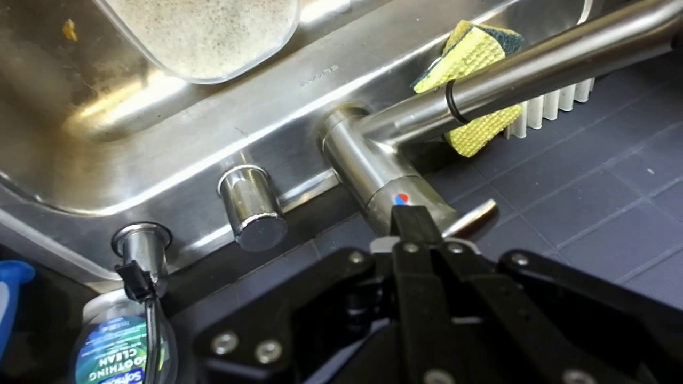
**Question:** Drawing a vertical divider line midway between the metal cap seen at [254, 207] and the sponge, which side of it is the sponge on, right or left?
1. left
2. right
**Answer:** 2. right

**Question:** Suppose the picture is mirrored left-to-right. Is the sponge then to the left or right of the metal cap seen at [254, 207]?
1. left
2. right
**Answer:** 1. left

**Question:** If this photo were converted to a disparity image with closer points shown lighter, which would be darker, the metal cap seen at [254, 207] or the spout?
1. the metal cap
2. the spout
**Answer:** 1. the metal cap

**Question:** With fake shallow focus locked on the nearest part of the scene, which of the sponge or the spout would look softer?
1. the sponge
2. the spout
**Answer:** 1. the sponge

